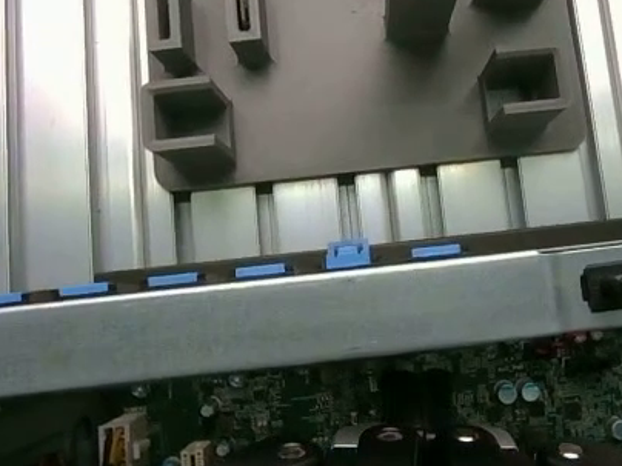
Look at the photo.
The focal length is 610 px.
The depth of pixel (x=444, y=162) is 28.8 centimetres.
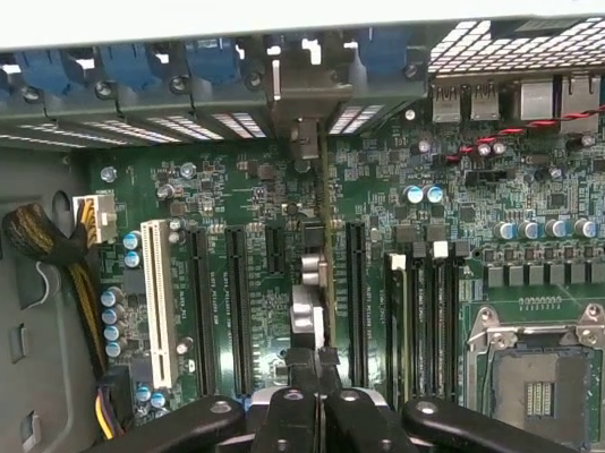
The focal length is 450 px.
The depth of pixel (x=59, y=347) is 20.7 centimetres.
